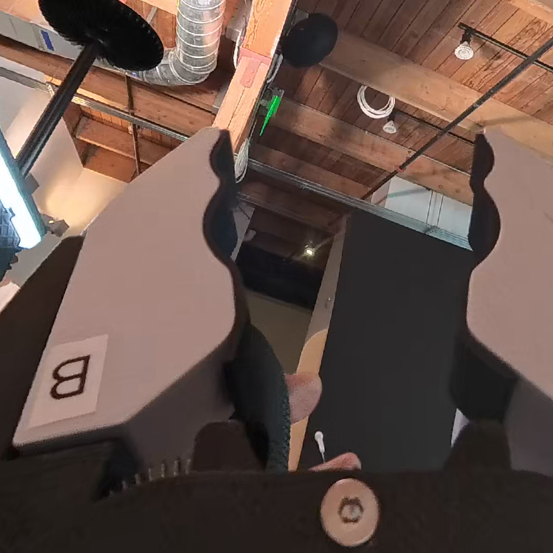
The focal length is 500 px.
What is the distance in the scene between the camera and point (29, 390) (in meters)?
0.078

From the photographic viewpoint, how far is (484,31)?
2949mm

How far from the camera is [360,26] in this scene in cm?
331.2

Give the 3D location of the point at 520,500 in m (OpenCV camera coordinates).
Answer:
(0.025, 0.022, 0.054)

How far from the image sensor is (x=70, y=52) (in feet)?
11.481

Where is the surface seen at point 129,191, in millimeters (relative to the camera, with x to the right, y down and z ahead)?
(-31, -20, 115)

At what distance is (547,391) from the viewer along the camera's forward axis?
0.066m

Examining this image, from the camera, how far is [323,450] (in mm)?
61

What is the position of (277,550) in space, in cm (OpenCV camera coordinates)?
(0.1, 2.4, 5.4)

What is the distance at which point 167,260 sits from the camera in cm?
9.6

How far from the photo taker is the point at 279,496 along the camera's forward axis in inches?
2.28

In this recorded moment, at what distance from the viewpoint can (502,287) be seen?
0.266 feet
